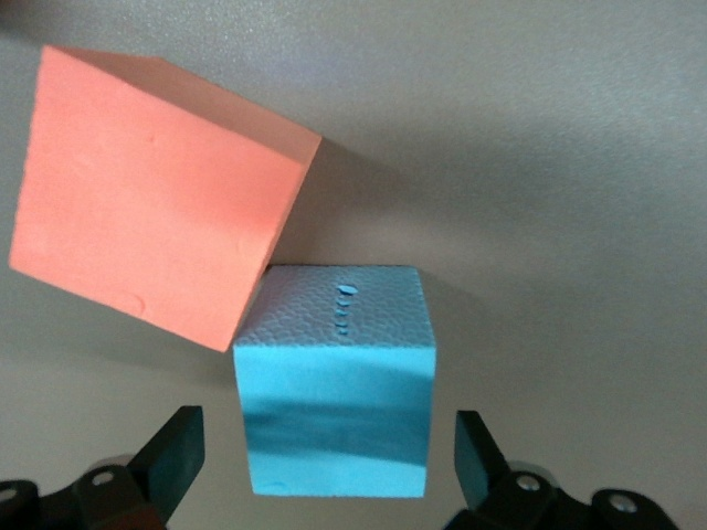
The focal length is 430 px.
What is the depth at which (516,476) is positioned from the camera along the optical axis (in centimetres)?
10.8

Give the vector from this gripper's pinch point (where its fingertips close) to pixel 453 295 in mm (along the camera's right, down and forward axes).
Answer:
(51, -51, 18)

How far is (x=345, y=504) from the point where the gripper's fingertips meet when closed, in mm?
97

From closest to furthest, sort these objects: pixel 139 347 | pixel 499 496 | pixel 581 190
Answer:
pixel 499 496
pixel 581 190
pixel 139 347

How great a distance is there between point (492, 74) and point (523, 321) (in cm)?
10.2

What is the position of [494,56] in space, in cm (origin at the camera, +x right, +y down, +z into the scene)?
(4.7, -7.3, 14.6)

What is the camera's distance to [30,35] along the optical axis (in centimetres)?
14.4

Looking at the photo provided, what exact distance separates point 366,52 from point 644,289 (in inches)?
5.88

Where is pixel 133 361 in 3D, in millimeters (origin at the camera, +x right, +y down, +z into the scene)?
(-104, 43, 197)

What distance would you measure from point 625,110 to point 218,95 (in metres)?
0.141

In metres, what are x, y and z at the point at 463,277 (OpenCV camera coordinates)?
(0.045, 0.003, 0.179)

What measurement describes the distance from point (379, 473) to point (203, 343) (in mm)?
72

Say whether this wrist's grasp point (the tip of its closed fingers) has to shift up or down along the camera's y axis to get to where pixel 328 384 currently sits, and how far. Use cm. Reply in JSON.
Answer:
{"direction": "up", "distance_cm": 2.8}

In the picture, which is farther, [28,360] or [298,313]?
[28,360]

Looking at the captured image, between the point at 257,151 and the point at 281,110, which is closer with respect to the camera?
the point at 257,151

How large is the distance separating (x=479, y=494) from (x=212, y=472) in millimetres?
159

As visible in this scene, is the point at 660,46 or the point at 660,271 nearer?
the point at 660,46

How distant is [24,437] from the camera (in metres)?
0.215

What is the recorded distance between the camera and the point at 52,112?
0.097m

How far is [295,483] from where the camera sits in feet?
0.474

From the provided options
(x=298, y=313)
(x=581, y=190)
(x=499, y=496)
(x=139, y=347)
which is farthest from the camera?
(x=139, y=347)

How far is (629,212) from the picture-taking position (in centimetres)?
16.7

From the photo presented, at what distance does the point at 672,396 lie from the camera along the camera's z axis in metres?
0.203

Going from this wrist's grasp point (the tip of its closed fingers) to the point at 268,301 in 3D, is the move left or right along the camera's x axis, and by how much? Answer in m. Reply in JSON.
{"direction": "left", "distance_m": 0.020}

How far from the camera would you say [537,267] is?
0.581 ft

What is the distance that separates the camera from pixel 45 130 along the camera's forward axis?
9.9 cm
